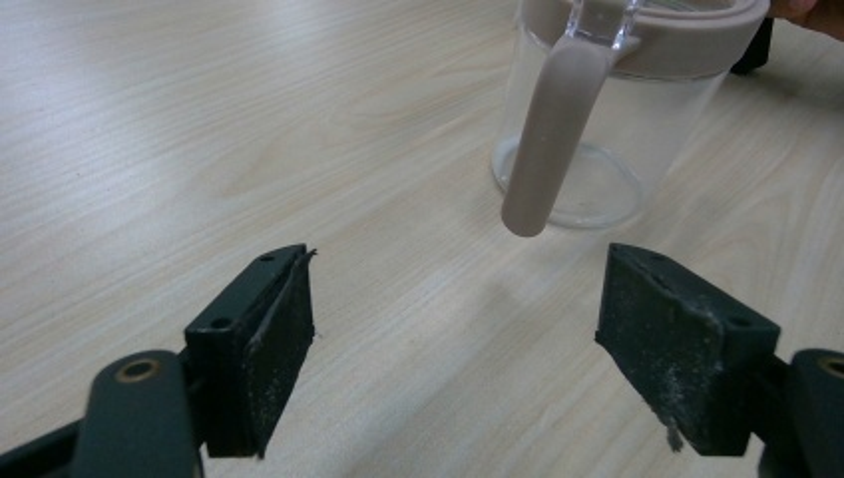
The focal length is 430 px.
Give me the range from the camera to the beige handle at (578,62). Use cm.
12 centimeters.
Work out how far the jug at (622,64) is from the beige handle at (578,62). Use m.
I'd say 0.02 meters.
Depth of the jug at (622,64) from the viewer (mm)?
135 millimeters from the camera.
